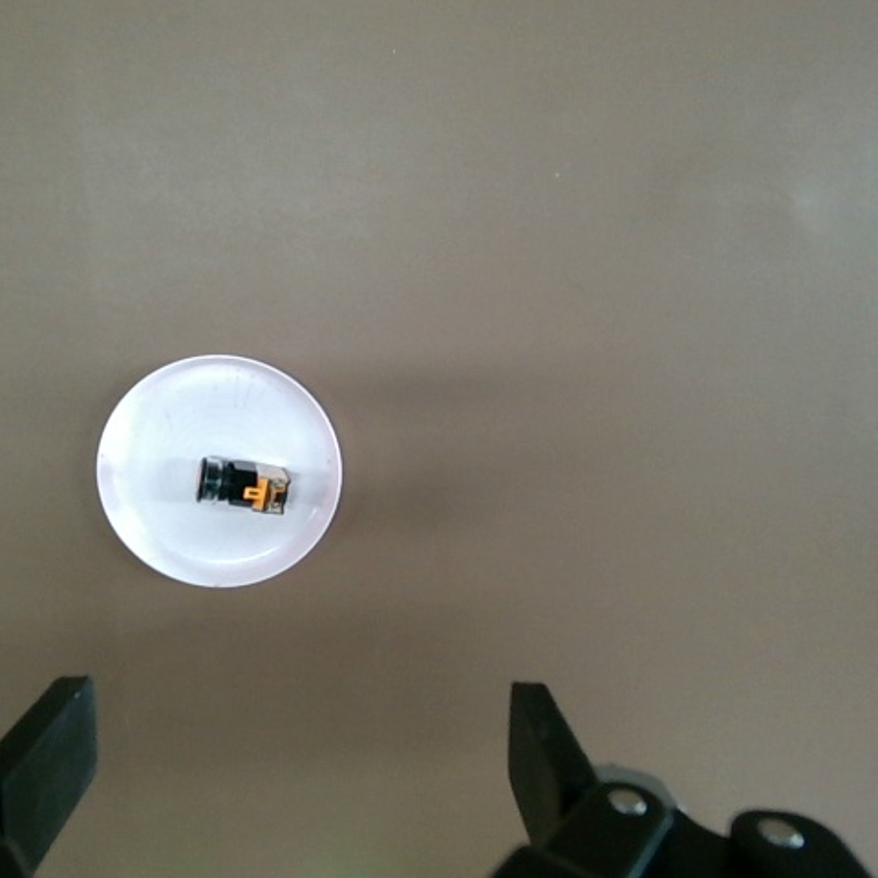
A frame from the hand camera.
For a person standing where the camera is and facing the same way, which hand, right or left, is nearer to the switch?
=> left
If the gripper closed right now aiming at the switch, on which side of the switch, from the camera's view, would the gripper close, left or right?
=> right
